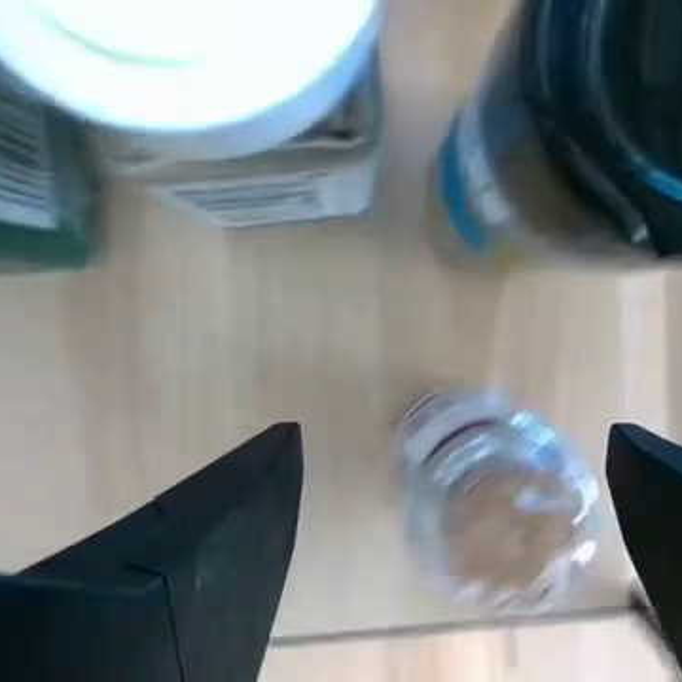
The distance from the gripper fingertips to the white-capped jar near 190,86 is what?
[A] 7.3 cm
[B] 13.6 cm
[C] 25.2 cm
A
